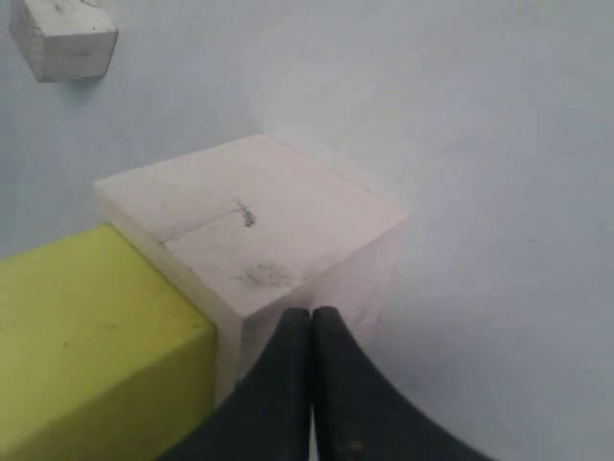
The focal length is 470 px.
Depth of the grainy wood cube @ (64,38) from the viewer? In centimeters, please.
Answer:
25.2 centimetres
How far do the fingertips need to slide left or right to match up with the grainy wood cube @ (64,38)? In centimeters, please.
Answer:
left: 12.7 centimetres
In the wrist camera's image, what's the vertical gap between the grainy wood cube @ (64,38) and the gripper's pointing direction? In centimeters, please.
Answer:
up: 7.1 centimetres
